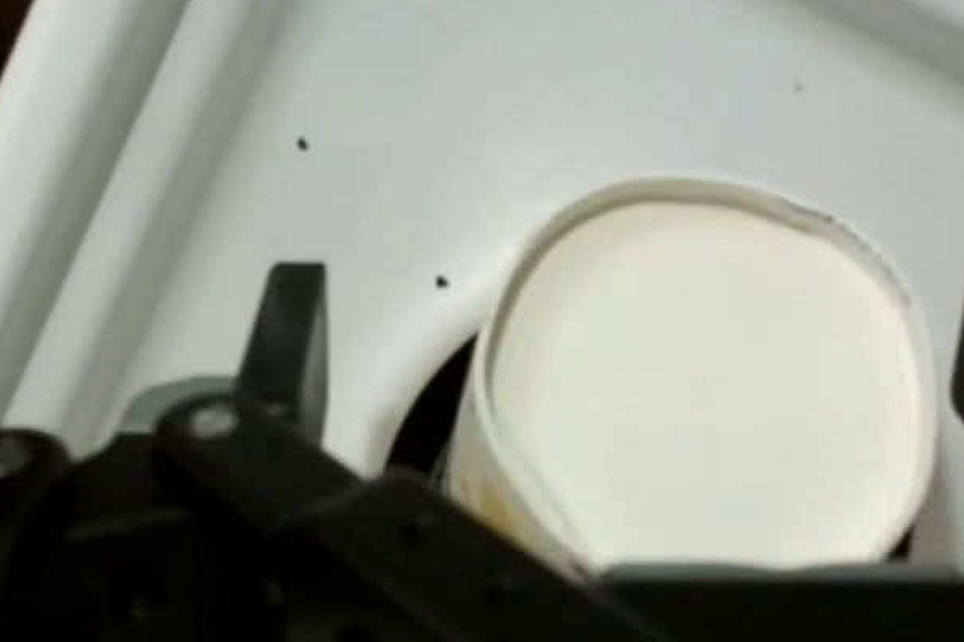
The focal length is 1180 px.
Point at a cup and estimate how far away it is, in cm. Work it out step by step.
Position in the image: (703, 389)
Edge pixels: (469, 374), (934, 374)
Size in pixels = 934 − 469 = 465 px
True size ≈ 6.0 cm
Depth = focal length × true size / size in pixels = 1180 × 6.0 / 465 = 15.2 cm
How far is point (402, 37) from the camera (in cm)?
20.3
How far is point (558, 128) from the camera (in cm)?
20.7
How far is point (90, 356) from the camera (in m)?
0.201
